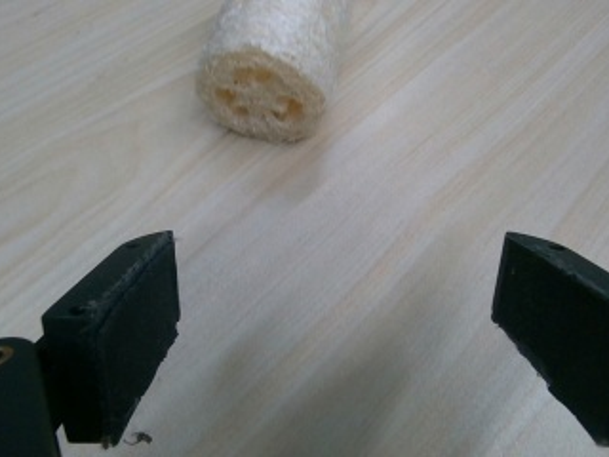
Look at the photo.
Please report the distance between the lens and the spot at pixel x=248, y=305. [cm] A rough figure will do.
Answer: approx. 13 centimetres
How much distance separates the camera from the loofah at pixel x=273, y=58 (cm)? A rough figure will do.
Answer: approx. 12 centimetres
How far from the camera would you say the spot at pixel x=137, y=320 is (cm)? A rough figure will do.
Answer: approx. 8 centimetres
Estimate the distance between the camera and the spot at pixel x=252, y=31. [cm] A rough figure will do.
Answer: approx. 12 centimetres
